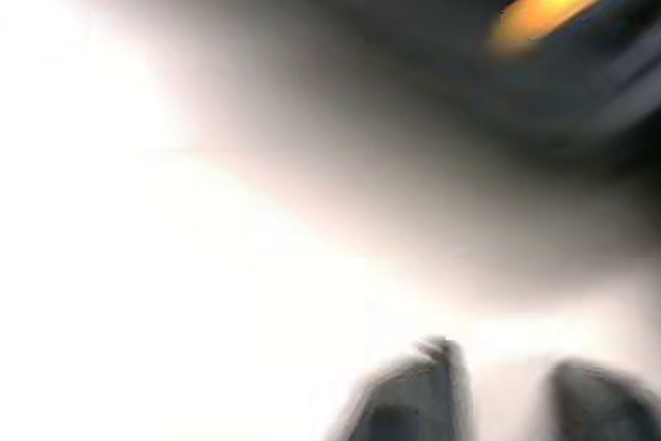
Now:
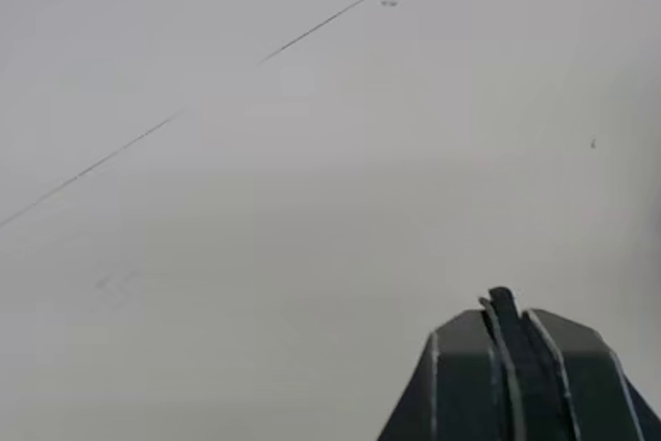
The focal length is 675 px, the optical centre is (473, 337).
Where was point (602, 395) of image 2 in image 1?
on the gripper
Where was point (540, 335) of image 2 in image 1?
on the gripper
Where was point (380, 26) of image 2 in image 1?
out of view
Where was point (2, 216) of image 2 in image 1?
out of view
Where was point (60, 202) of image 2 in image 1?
out of view
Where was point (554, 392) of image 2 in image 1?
on the gripper
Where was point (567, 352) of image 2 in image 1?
on the gripper
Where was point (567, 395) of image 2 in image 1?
on the gripper
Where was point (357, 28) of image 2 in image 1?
out of view
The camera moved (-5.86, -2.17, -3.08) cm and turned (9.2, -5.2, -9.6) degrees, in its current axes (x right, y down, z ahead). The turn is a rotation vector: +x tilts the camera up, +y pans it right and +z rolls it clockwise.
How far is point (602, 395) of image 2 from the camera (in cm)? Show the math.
Same point in image 1: it moves with the camera, so can't triangulate
Depth by eye ≈ 6.7 cm
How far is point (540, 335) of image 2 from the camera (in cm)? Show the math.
Same point in image 1: it moves with the camera, so can't triangulate
Depth by eye ≈ 7.8 cm
